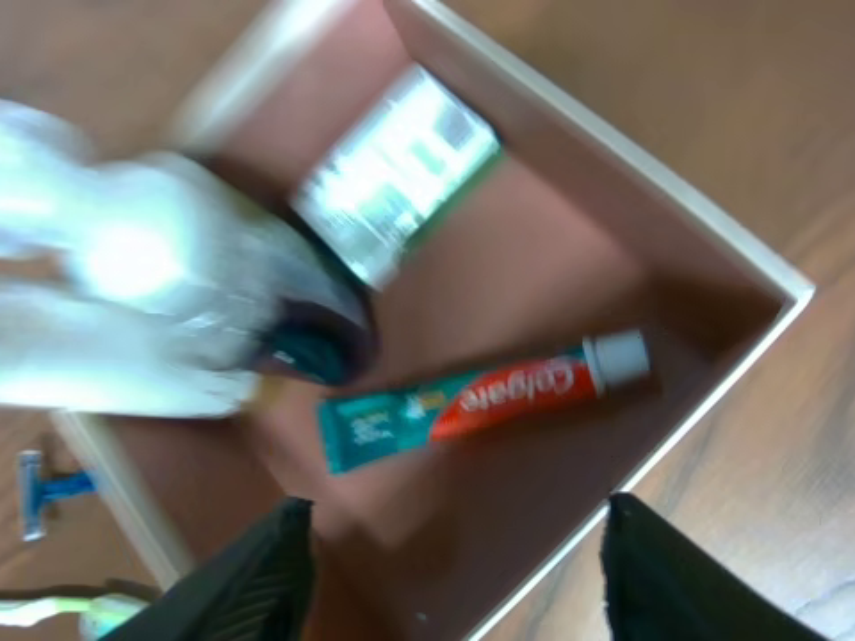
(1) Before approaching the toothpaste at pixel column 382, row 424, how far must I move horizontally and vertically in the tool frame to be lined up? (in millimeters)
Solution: In the gripper frame, pointing the fingers straight at the toothpaste at pixel column 382, row 424 calls for a shift of 26mm left and 77mm down.
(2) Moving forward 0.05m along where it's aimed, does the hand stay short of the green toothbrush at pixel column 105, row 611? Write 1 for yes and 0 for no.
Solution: 1
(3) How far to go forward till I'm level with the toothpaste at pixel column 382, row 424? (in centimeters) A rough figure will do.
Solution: Roughly 13cm.
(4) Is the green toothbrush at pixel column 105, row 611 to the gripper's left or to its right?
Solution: My answer: left.
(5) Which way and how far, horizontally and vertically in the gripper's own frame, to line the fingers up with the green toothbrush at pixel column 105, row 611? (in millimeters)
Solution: In the tool frame, pointing the fingers straight at the green toothbrush at pixel column 105, row 611 calls for a shift of 161mm left and 173mm down.
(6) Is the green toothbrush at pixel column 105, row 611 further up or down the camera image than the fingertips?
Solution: In the camera image, the green toothbrush at pixel column 105, row 611 appears further down.
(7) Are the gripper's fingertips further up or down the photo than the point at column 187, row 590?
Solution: The gripper's fingertips are further up in the photo.
